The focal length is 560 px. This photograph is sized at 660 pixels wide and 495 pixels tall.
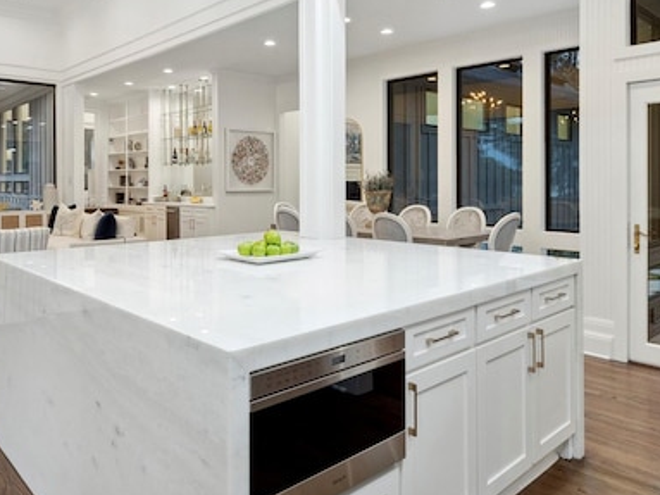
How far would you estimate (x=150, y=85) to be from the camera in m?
8.88

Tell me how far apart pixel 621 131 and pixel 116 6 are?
6084 mm

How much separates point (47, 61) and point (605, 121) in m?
8.01

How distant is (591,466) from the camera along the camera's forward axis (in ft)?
8.89

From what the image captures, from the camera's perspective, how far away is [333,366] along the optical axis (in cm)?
146

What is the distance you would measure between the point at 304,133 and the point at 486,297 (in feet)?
7.22

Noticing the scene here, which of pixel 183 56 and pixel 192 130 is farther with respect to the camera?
pixel 192 130

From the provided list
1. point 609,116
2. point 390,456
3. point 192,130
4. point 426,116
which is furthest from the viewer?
point 192,130

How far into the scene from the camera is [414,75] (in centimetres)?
734

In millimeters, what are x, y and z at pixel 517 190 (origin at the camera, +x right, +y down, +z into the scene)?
(2094, -666, 6671)

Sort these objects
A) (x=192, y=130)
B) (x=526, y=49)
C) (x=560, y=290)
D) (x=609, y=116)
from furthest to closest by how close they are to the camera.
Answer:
(x=192, y=130)
(x=526, y=49)
(x=609, y=116)
(x=560, y=290)

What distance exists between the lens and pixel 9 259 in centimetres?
240

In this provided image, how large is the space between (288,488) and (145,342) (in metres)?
0.50

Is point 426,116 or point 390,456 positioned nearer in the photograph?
point 390,456

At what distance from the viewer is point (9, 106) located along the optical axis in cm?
883

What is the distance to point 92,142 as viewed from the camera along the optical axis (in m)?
10.8

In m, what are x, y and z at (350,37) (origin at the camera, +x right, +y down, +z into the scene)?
(0.23, -2.55, 6.68)

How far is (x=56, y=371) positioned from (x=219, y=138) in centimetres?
633

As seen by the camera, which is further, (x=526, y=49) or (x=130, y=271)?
(x=526, y=49)

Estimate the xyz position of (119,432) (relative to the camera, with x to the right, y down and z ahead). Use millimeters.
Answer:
(-597, 520, 1550)

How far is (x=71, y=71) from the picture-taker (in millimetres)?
8176

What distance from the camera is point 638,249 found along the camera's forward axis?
4.26 m

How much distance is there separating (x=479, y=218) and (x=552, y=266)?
3.78m
